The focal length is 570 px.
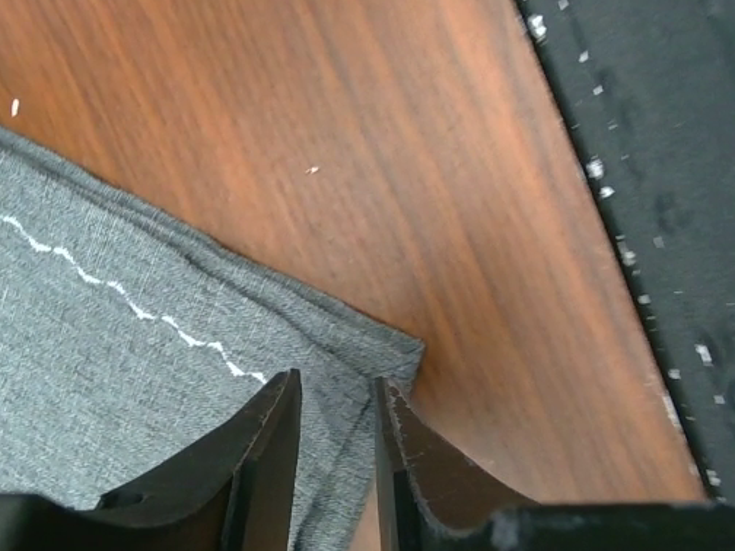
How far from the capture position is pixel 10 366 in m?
0.204

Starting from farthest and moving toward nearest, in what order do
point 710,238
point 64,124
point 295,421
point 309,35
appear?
point 64,124 > point 309,35 > point 710,238 > point 295,421

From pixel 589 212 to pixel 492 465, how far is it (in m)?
0.080

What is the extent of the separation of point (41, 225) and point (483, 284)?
14.7 cm

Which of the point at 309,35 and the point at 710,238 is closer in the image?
the point at 710,238

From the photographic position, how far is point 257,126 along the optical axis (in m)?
0.178

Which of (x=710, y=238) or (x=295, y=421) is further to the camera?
(x=710, y=238)

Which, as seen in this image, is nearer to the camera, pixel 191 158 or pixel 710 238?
pixel 710 238

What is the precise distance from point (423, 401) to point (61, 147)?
149mm

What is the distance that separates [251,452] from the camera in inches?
3.59

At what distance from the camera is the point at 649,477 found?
0.161 m

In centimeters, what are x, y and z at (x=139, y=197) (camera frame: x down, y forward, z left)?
(-2.6, 18.9, 7.6)

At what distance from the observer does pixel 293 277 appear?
0.590 feet

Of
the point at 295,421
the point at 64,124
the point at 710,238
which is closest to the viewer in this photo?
the point at 295,421

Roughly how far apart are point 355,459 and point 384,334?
0.042 meters

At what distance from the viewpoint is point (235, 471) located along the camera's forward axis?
0.272 feet

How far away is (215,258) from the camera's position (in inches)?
7.10

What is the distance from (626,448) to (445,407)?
53 mm

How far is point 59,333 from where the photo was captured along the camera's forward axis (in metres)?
0.198

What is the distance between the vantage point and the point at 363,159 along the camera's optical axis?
0.171m

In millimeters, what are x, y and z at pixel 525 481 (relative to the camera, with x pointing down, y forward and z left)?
(62, 169, -48)

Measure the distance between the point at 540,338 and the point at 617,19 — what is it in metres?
0.088

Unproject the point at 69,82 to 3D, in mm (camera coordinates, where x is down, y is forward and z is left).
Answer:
(-65, 192, 100)
